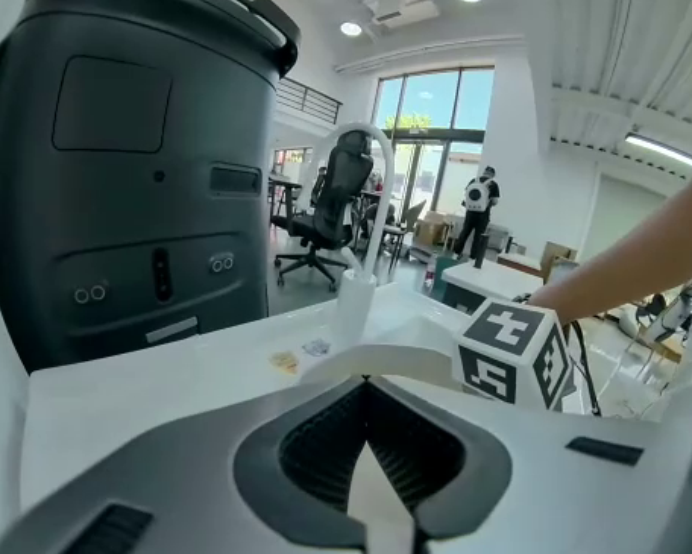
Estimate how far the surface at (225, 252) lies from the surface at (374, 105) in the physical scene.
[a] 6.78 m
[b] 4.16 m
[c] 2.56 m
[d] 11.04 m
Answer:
a
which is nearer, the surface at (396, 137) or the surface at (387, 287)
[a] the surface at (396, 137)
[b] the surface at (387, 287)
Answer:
b
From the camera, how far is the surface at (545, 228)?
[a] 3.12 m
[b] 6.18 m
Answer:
a
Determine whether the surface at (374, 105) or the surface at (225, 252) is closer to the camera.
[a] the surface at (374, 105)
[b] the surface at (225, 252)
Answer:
b
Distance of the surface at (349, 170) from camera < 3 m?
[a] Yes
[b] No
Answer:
a
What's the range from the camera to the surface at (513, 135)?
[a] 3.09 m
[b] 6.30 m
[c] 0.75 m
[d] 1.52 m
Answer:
a
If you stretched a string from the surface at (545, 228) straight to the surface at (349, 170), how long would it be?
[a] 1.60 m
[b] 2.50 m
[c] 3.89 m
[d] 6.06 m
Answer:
c
